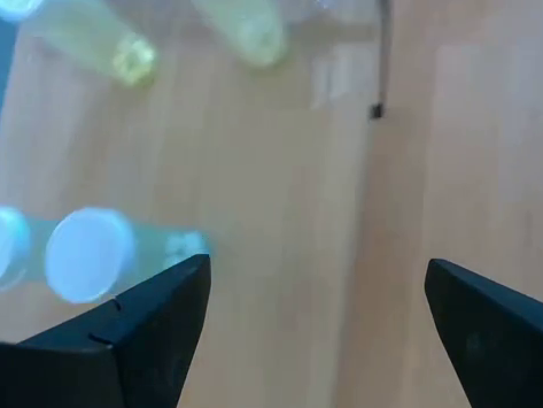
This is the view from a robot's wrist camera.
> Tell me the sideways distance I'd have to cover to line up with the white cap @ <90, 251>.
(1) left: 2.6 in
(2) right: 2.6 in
1
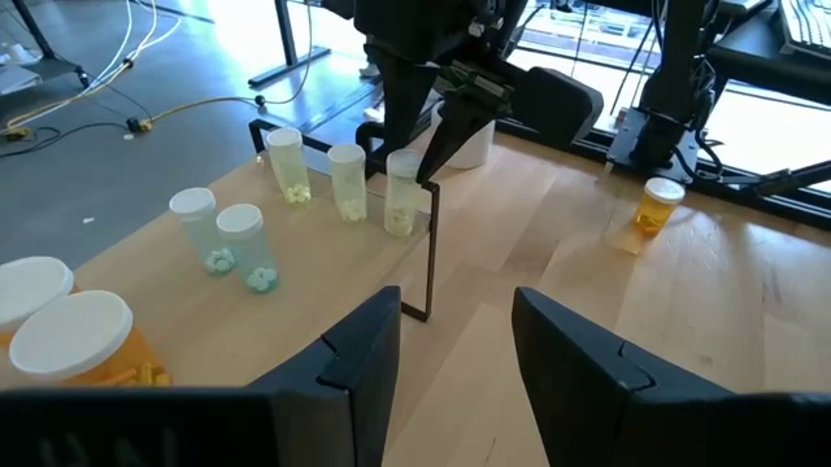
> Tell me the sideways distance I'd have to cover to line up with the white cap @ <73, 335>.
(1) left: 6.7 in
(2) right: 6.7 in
1
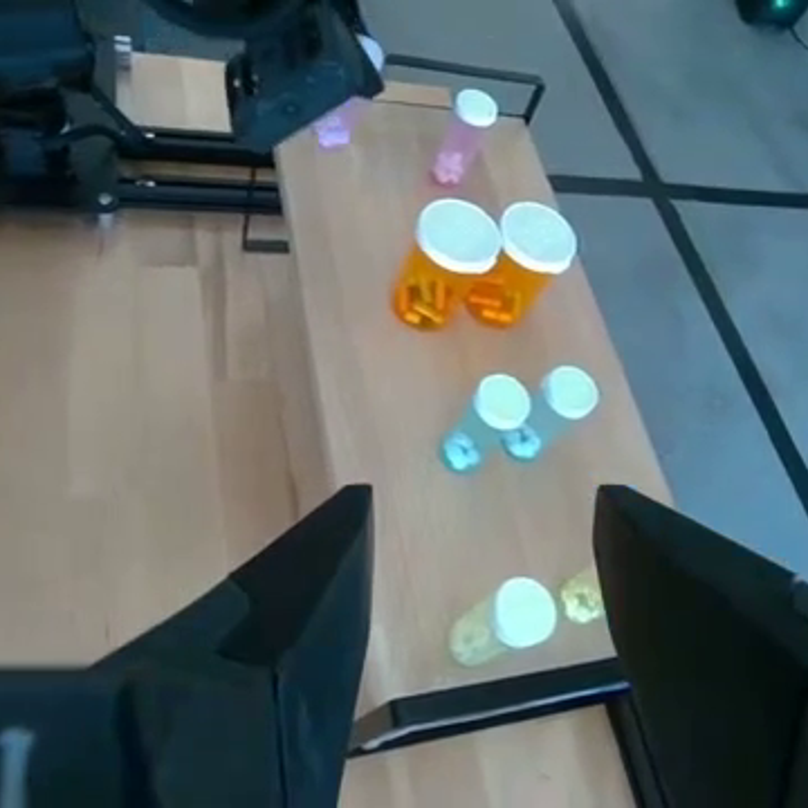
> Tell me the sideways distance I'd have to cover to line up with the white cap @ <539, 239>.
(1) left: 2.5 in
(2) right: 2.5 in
2
